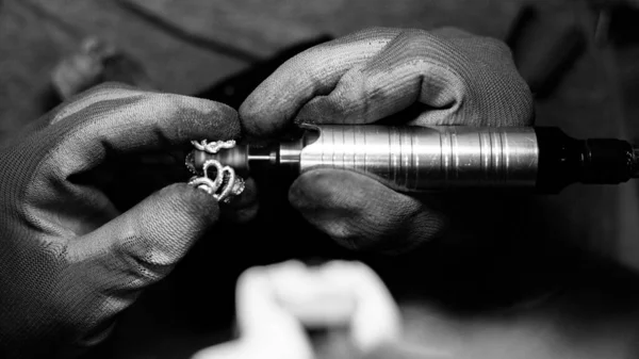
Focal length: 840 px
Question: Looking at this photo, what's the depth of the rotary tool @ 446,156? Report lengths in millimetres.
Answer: Maybe 317 millimetres.

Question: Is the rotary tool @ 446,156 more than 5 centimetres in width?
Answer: nope

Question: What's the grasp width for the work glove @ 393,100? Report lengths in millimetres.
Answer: Around 106 millimetres, I'd say.

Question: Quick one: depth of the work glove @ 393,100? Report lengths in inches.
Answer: The camera is 13.1 inches from the work glove @ 393,100.

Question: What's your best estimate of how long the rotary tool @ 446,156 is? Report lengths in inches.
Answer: Roughly 6.6 inches at its longest.

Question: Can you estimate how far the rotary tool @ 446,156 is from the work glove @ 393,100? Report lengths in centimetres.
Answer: I'd say 3.3 centimetres.

